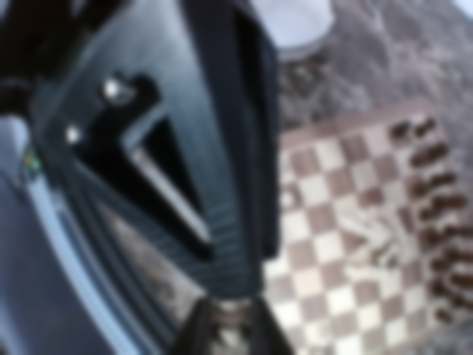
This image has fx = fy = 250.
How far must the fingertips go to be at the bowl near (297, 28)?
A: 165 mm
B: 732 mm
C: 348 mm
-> C
